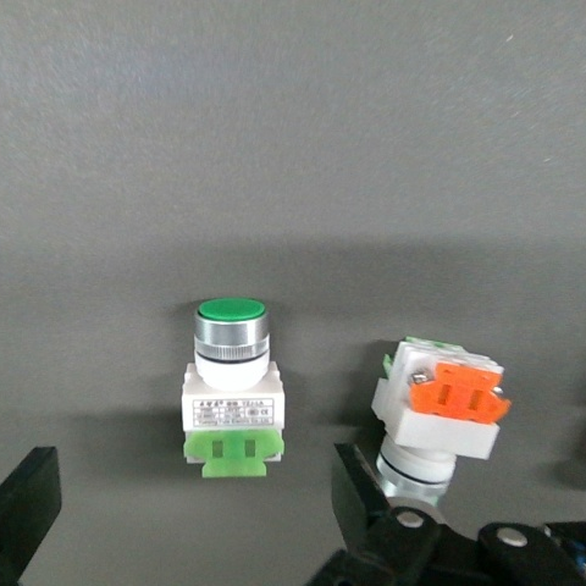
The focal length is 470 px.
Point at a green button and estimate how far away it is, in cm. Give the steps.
Position in the image: (227, 308)
Opposite edges: (199, 310), (265, 310)
Span in pixels = 265 − 199 = 66 px
Physical span ≈ 2.4 cm
Distance = focal length × physical span ÷ span in pixels = 470 × 2.4 ÷ 66 = 17.1 cm
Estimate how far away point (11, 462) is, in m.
0.20
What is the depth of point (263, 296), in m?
0.19
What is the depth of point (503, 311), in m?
0.19
